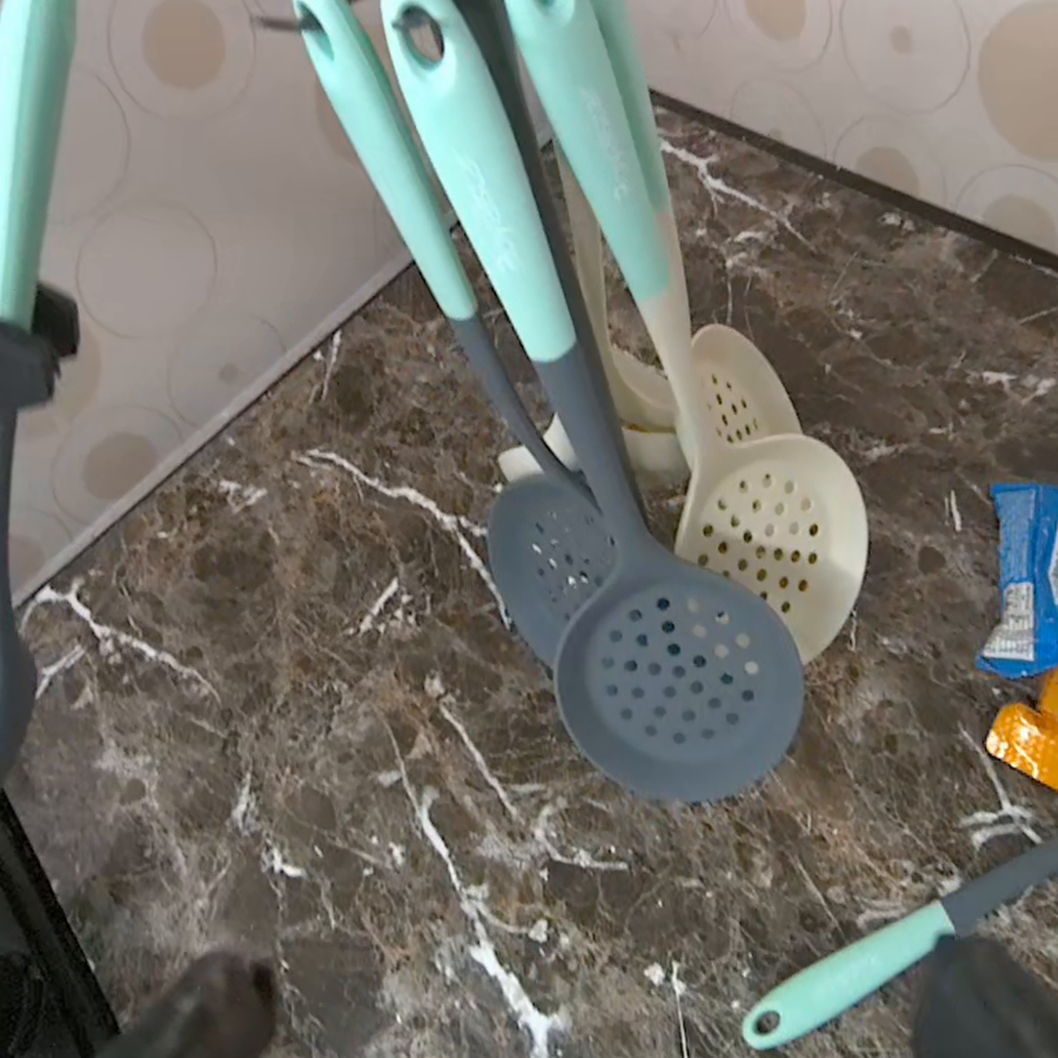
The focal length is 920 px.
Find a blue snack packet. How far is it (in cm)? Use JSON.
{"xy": [1047, 521], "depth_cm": 51.0}
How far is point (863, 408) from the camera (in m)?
0.608
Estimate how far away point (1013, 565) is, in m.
0.502
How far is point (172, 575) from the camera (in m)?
0.663
